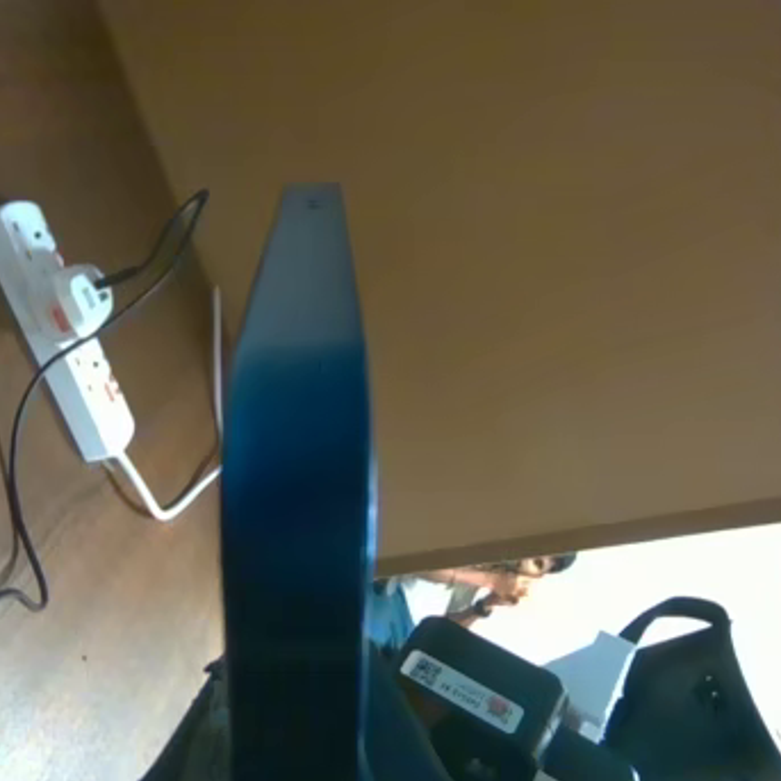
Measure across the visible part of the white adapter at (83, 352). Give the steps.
Real size ≈ 20.3 cm
Endpoints: (16, 203), (126, 446)
Size in pixels = √((126 − 16)² + (446 − 203)²) = 267 px
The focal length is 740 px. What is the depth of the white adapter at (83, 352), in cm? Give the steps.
Distance from the camera = focal length × real size / size in pixels = 740 × 20.3 / 267 = 56.3 cm
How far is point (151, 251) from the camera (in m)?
0.804
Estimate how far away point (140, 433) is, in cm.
68.6
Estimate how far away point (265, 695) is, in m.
0.061
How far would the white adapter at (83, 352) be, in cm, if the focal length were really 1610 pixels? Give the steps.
Distance from the camera = focal length × real size / size in pixels = 1610 × 20.3 / 267 = 122.4 cm
